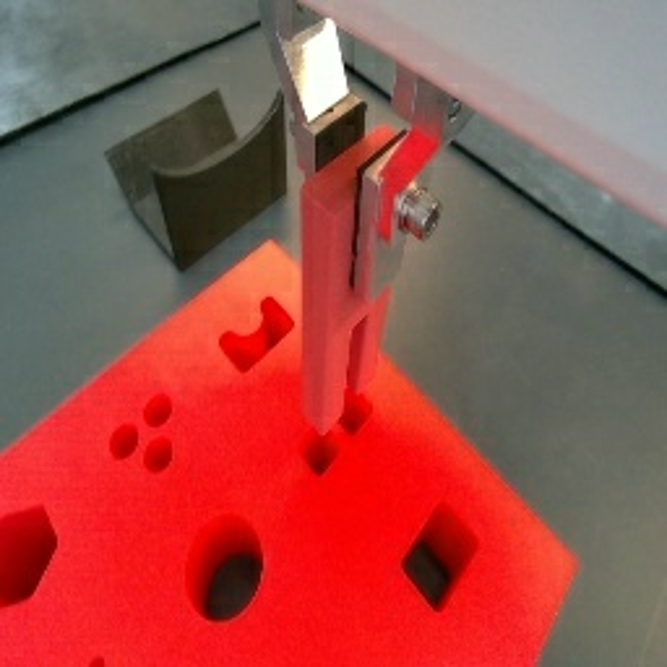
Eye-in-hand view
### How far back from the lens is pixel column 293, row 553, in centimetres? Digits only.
18.9

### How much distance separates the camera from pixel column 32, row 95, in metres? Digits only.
0.413

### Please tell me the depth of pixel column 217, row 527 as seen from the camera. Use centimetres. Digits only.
20.1

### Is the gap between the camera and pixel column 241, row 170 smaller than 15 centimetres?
no

